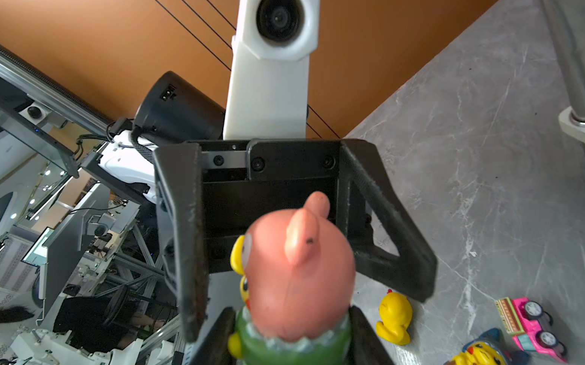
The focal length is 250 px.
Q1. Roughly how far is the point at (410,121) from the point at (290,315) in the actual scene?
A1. Around 52.6cm

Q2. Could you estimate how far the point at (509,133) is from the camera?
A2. Around 35.7cm

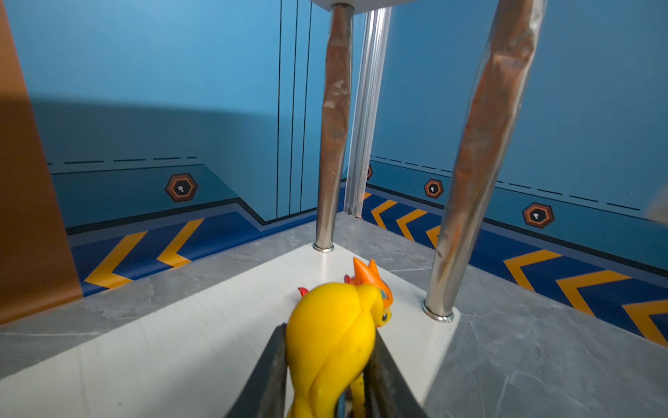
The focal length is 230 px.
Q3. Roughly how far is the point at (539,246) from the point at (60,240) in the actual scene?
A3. Around 76.6cm

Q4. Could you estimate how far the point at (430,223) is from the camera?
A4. Around 59.0cm

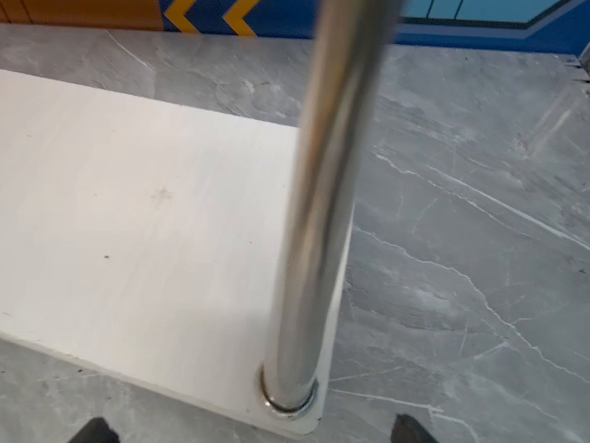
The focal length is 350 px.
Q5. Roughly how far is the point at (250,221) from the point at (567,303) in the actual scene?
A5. Around 25.4cm

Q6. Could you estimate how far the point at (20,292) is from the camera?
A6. Around 19.2cm

